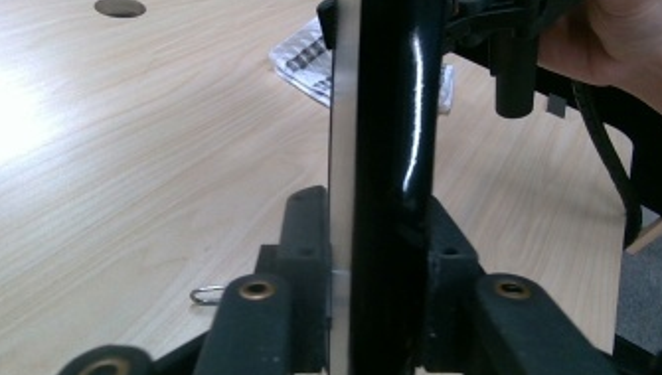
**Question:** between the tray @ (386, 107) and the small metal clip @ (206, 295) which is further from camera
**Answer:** the small metal clip

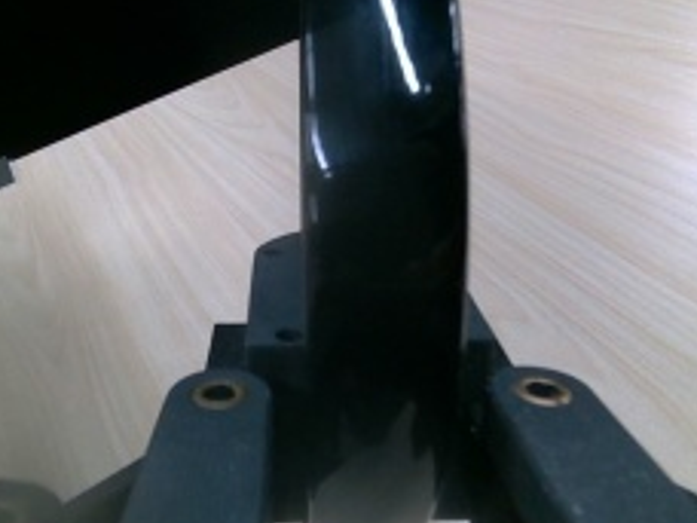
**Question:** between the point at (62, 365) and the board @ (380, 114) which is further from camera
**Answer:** the point at (62, 365)

